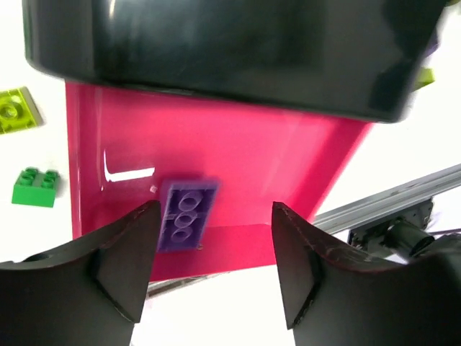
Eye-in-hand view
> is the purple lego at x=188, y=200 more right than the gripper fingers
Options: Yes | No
No
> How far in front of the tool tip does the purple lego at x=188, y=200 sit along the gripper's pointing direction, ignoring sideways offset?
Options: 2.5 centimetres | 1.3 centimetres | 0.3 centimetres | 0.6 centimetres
2.5 centimetres
